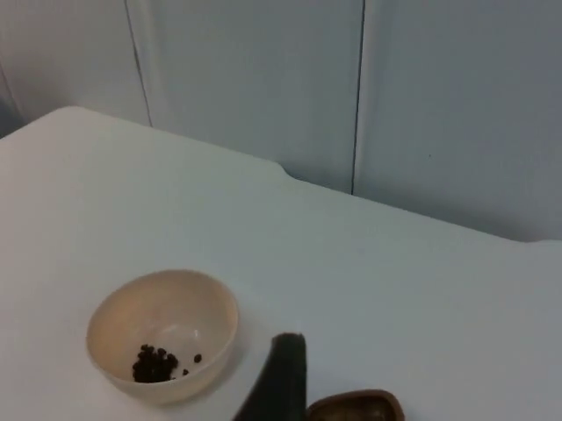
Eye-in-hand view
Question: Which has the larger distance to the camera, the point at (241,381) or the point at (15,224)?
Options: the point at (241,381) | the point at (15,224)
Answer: the point at (15,224)

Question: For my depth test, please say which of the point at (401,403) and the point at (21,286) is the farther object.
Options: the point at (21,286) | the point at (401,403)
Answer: the point at (21,286)

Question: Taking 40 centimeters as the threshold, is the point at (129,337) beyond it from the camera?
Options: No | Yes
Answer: Yes

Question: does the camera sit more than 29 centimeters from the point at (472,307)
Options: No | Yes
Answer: Yes

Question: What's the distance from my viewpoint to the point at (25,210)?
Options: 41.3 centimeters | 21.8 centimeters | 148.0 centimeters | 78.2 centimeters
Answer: 78.2 centimeters

